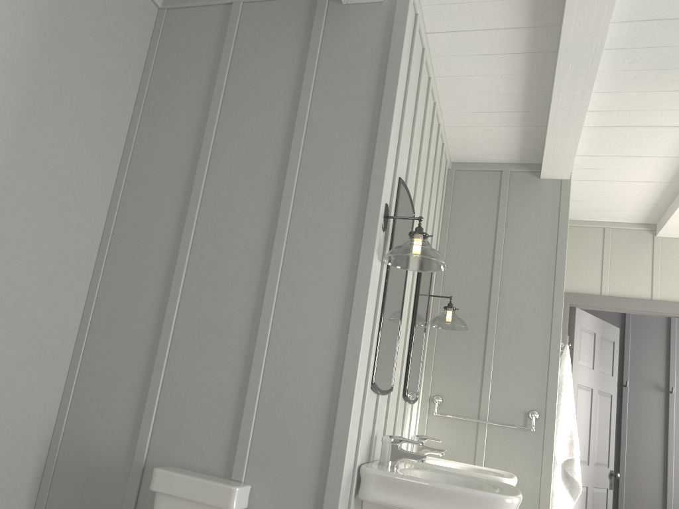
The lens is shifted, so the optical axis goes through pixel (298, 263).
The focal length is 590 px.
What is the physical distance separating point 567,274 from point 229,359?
3.30m

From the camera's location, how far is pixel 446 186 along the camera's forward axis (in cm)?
390

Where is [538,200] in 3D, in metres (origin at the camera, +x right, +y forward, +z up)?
(1.51, 3.70, 0.40)

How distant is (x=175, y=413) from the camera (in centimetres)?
217

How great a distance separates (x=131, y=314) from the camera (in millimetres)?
2345

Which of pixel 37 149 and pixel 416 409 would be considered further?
pixel 416 409

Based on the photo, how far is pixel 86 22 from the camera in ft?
7.56

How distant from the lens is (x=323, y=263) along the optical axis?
84.2 inches

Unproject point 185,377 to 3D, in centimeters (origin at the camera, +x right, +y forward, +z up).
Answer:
(-42, 219, -43)

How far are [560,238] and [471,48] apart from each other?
1.46 metres

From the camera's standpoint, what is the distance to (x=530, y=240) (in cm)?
365

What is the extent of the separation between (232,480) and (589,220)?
145 inches

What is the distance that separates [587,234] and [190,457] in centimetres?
368

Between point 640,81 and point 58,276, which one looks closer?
point 58,276

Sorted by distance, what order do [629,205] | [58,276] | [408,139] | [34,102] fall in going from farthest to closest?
[629,205], [408,139], [58,276], [34,102]

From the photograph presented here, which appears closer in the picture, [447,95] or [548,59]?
[548,59]

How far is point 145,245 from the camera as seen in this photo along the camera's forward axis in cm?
241

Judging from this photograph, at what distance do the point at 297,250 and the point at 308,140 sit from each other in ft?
1.48

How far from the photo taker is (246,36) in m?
2.53

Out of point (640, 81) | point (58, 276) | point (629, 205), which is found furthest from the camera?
point (629, 205)

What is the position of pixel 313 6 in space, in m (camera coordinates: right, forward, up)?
(0.06, 2.46, 1.08)

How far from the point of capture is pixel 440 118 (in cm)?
331

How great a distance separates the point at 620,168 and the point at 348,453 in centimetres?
276
